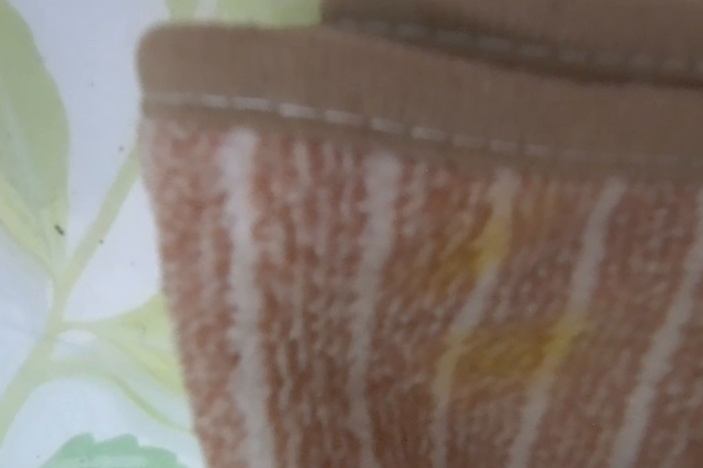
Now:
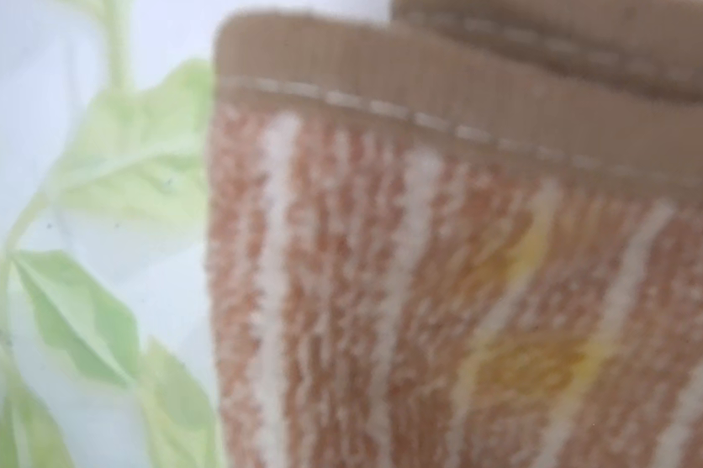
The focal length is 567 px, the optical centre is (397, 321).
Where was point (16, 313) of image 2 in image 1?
out of view
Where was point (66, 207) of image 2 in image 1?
out of view
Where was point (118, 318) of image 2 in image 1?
out of view
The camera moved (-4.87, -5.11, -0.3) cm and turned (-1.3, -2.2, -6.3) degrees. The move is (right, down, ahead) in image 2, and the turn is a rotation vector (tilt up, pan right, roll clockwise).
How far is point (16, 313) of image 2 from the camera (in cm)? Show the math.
Same point in image 1: out of view, so can't triangulate
Estimated depth ≈ 13.2 cm
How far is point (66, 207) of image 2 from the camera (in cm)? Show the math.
Same point in image 1: out of view, so can't triangulate
Estimated depth ≈ 12.0 cm
